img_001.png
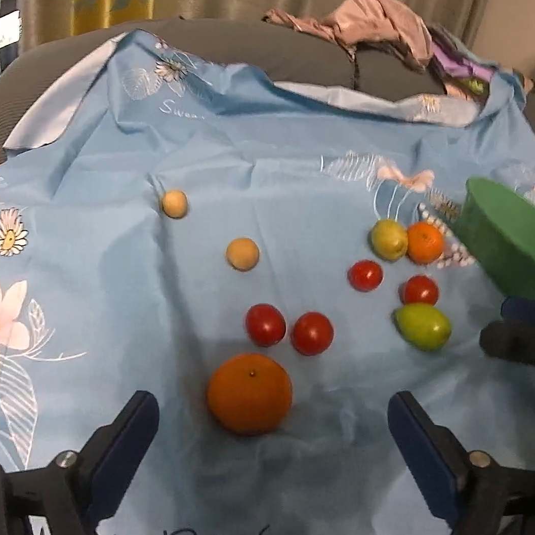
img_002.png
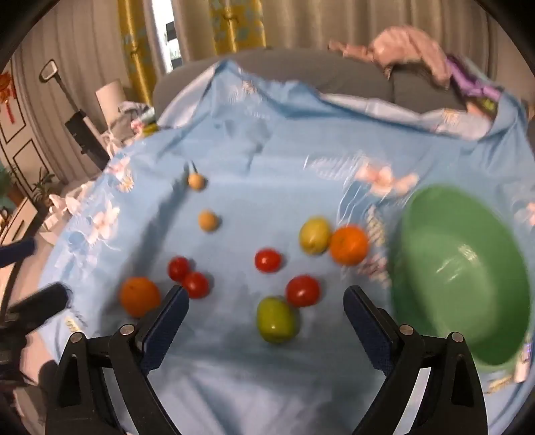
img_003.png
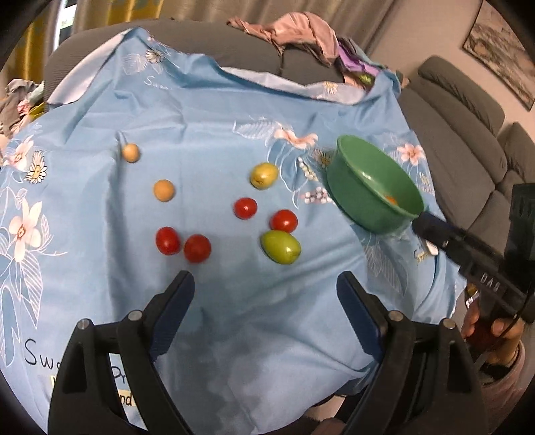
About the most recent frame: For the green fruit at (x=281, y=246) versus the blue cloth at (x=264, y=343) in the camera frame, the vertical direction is up.
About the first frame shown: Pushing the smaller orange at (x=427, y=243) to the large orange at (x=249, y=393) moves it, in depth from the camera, closer
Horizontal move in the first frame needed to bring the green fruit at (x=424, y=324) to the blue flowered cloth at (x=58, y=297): left.
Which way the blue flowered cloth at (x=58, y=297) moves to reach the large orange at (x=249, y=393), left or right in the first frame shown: right.
